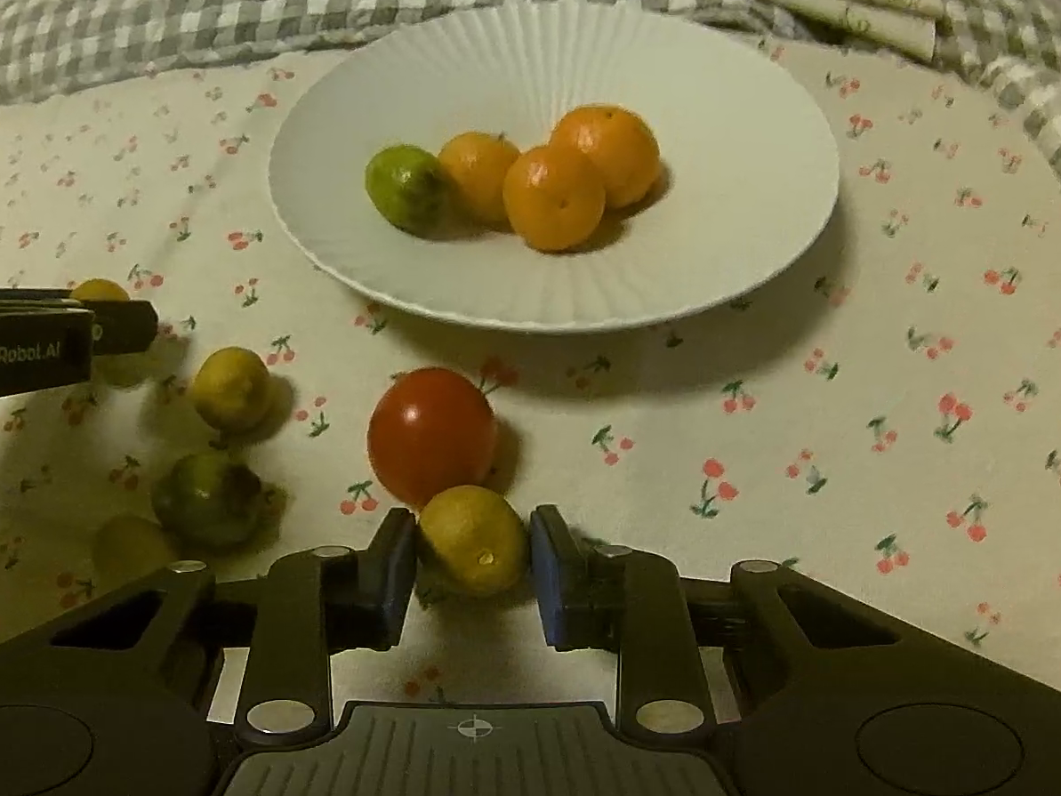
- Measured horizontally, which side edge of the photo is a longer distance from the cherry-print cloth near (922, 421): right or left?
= left
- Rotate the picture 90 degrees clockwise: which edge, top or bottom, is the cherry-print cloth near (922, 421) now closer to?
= bottom
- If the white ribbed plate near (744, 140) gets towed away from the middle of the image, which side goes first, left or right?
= right
